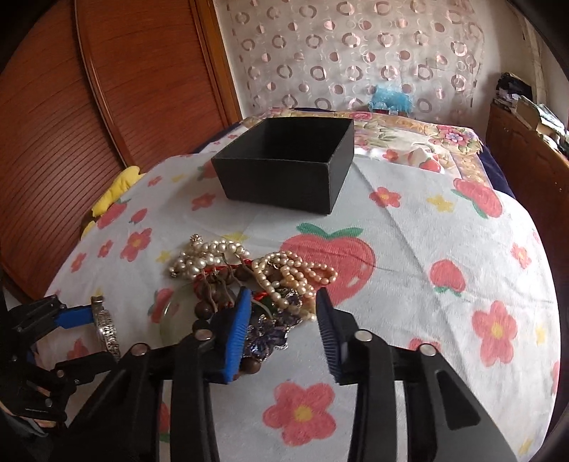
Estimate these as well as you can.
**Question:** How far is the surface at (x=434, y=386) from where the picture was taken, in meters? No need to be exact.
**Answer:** 0.04 m

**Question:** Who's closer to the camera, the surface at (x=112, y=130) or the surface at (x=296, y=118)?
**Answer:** the surface at (x=296, y=118)

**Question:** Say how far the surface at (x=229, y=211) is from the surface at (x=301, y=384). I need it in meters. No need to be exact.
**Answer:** 0.19 m

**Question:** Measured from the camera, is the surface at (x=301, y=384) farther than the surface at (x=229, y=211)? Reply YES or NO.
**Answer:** NO

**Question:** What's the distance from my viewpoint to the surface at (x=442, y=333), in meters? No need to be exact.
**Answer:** 0.11 m

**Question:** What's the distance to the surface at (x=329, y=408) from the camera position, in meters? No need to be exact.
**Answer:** 0.10 m

